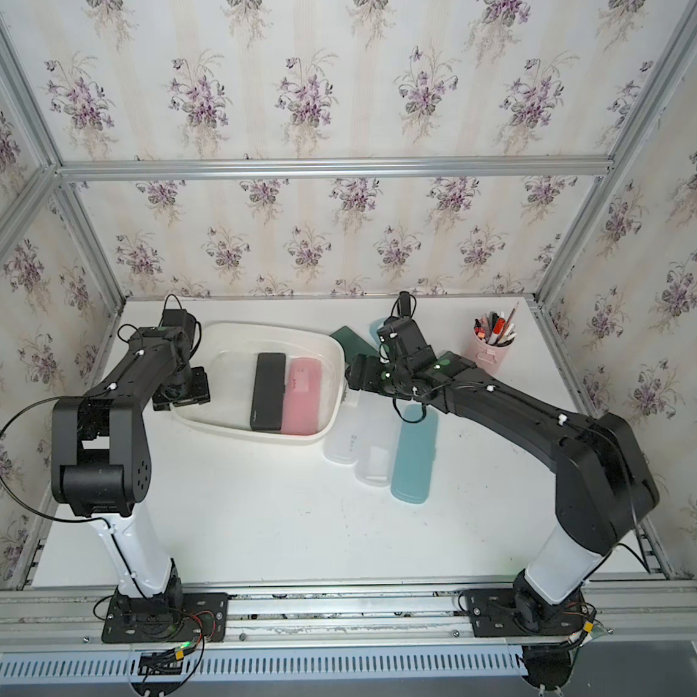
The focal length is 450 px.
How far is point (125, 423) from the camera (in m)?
0.500
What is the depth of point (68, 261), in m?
1.049
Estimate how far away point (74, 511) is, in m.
0.518
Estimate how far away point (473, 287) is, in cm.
126.3
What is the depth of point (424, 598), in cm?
77.8
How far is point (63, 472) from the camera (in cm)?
50.5
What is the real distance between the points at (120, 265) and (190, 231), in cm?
22.2
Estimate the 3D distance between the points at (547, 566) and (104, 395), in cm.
61.9
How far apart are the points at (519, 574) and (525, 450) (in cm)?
25.3
